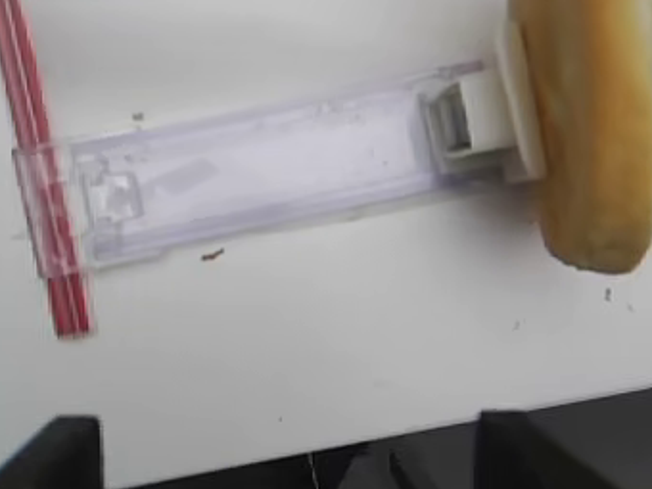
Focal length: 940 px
Estimate how far from the lens point [152, 123] is. Answer in a sentence. Answer: It's about 27.6 cm away.
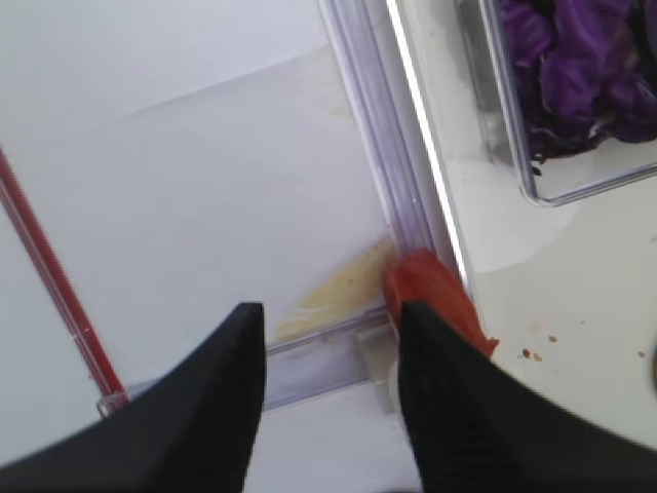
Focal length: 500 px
Estimate how far from the lens point [170, 160] is. Answer in a sentence. Answer: It's about 22.7 cm away.
